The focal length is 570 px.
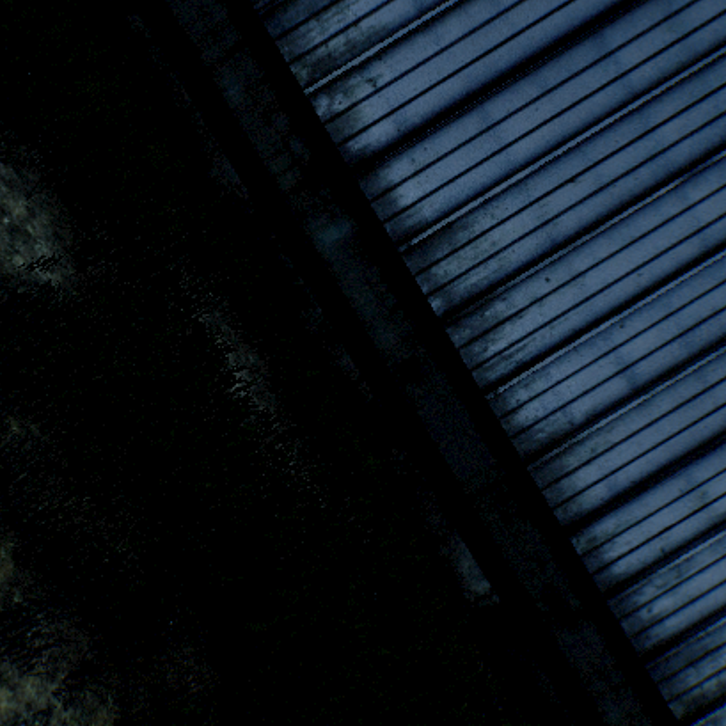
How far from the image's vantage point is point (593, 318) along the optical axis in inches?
395

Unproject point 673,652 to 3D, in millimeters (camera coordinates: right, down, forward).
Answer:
(5452, 5042, 11632)

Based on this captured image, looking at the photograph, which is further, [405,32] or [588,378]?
[588,378]

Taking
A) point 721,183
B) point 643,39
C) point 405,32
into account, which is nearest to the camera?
point 405,32

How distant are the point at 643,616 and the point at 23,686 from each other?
36.7 ft

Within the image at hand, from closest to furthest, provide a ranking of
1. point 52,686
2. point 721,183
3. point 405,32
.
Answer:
1. point 52,686
2. point 405,32
3. point 721,183

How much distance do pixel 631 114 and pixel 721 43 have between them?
1844mm

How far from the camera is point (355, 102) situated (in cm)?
864

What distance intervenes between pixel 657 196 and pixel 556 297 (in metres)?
2.35

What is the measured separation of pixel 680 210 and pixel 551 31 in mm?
3664

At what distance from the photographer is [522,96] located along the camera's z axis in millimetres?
9053

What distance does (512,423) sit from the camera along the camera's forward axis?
1022cm

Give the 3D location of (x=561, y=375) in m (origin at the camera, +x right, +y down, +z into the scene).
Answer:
(3.29, 0.11, 10.17)

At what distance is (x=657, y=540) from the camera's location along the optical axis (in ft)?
36.4

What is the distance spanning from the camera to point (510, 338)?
32.4ft

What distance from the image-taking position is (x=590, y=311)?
394 inches

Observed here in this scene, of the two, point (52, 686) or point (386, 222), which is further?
point (386, 222)

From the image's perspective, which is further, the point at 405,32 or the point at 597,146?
the point at 597,146

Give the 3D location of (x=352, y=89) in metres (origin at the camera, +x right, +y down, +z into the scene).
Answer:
(-0.18, -4.38, 8.59)

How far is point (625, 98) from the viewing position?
368 inches

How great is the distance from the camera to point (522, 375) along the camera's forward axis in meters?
9.93

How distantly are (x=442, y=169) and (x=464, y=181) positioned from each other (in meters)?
0.41

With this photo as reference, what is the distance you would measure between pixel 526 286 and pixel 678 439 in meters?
3.86
